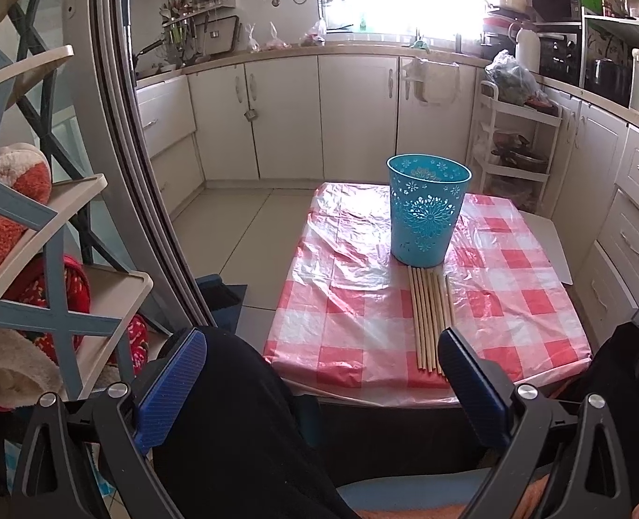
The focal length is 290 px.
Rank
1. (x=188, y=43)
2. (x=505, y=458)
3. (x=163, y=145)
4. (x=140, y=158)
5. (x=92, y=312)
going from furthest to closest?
(x=188, y=43) > (x=163, y=145) > (x=140, y=158) > (x=92, y=312) > (x=505, y=458)

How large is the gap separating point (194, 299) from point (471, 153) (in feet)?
4.342

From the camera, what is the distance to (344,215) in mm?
592

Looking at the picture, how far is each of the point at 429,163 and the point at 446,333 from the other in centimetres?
42.8

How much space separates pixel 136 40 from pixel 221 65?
2.927ft

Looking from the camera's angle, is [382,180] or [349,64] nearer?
[349,64]

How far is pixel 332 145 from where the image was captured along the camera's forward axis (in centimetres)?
136.7

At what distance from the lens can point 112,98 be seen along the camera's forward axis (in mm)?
281

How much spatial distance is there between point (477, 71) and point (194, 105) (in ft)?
4.751

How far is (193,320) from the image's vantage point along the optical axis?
58.9cm

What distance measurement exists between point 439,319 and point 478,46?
6.063 ft

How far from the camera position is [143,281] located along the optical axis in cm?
35.6

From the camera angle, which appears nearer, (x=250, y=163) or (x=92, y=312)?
(x=92, y=312)

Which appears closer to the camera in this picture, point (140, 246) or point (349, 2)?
point (140, 246)

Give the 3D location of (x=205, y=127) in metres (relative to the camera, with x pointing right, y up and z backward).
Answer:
(-0.635, 0.723, -1.389)

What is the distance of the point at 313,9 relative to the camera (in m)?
1.267

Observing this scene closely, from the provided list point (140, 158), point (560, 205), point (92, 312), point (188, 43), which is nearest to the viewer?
point (92, 312)

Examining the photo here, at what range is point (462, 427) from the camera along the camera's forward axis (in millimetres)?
601

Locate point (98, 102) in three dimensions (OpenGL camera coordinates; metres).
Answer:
(-0.302, 0.210, -0.259)

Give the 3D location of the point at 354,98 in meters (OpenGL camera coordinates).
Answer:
(0.164, 0.747, -1.186)

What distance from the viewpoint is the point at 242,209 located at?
4.816 ft

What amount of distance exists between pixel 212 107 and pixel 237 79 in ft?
0.705

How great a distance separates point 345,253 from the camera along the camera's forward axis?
502 mm
